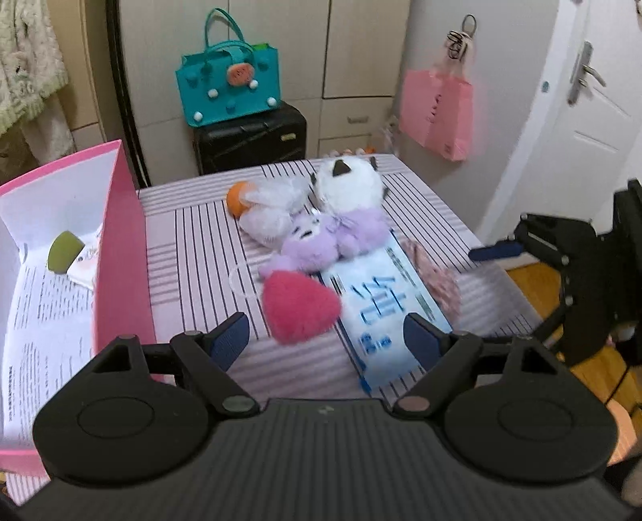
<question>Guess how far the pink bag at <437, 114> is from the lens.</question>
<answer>89.9 cm</answer>
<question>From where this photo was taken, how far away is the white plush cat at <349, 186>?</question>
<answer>30.3 cm</answer>
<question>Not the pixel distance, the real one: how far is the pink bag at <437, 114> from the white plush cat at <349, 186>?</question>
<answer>79.8 cm</answer>
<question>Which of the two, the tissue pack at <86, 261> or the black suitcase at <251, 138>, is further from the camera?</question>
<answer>the black suitcase</answer>
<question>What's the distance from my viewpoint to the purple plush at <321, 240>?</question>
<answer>26.4 cm</answer>
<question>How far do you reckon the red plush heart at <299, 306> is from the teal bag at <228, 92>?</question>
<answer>77.5 cm</answer>
